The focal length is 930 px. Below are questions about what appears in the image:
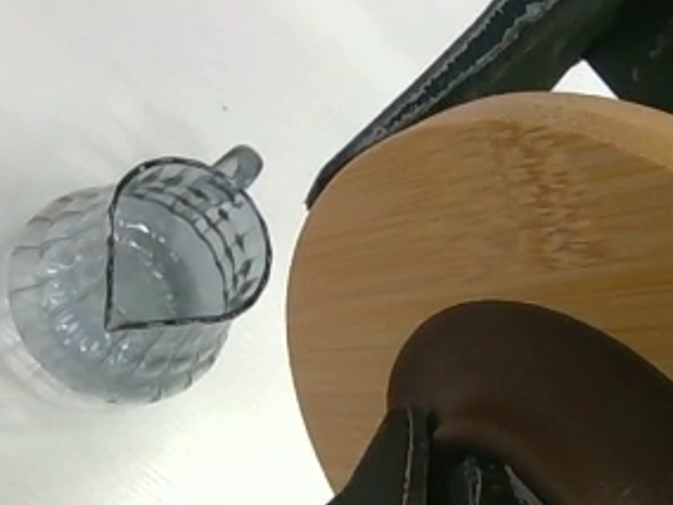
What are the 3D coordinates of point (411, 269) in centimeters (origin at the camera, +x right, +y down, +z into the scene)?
(1.1, 0.2, 13.1)

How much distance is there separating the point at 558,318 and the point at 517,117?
2.6cm

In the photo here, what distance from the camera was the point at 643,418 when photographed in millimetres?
113

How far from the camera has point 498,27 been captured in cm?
14.3

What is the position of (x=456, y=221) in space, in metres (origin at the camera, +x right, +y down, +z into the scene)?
(0.016, -0.004, 0.122)

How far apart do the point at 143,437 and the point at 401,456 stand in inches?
14.38

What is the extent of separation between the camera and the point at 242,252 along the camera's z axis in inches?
16.52

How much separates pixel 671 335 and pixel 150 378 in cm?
36.7

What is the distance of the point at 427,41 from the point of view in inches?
27.29

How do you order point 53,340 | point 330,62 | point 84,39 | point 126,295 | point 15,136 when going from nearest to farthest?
point 126,295 < point 53,340 < point 15,136 < point 84,39 < point 330,62

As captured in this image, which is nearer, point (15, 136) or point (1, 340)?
point (1, 340)

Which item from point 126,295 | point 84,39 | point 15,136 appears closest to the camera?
point 126,295

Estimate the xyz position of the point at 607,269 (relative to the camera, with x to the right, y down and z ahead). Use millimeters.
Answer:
(32, 2, 108)

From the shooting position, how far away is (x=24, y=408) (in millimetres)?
438

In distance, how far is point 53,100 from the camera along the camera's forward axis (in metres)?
0.504

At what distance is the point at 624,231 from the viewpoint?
104 mm

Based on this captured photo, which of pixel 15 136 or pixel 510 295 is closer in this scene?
pixel 510 295

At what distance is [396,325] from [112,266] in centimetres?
27.6

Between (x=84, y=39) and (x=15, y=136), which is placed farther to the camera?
(x=84, y=39)

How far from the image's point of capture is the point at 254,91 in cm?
58.3

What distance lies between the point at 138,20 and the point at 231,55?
5.8 cm

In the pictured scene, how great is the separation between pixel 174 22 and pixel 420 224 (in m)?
0.472

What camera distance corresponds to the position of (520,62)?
14.6 cm
